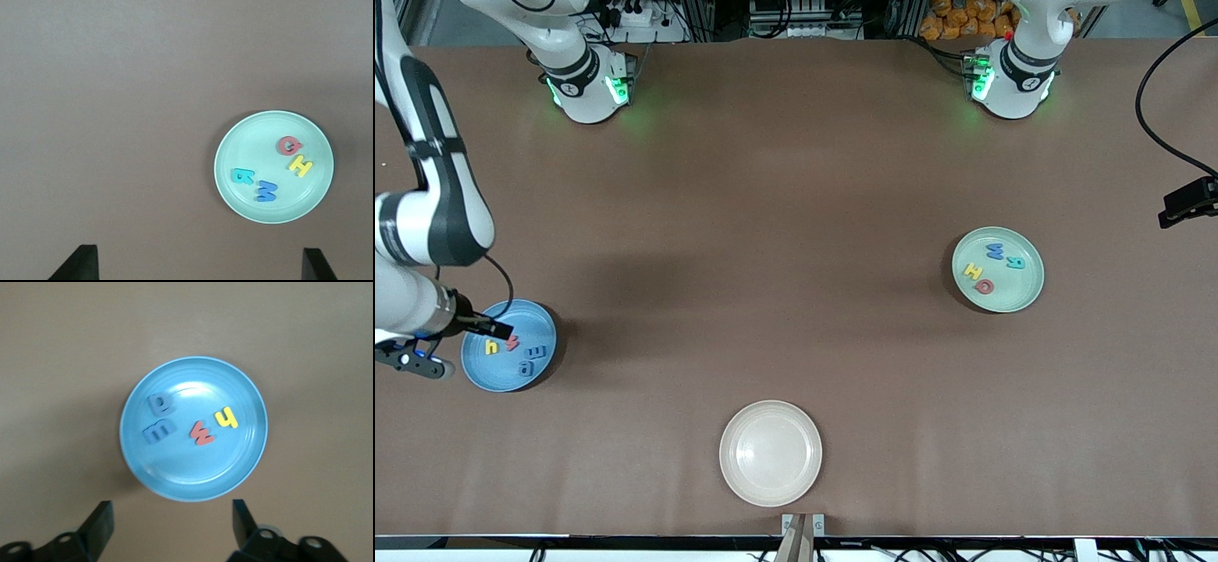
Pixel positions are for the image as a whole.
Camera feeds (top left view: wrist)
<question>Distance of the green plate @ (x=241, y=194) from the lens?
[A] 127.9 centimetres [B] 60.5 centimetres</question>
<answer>[B]</answer>
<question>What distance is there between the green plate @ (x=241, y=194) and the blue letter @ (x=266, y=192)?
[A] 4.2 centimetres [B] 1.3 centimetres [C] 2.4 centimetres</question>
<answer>[A]</answer>
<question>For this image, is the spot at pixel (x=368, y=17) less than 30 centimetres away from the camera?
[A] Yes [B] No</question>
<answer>[B]</answer>
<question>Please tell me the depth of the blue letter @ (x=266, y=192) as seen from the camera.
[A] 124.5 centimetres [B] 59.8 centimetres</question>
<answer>[B]</answer>
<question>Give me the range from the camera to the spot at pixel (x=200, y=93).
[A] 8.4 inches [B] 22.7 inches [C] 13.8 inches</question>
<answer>[B]</answer>
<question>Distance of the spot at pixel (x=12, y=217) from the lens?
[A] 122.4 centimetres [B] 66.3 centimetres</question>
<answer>[B]</answer>
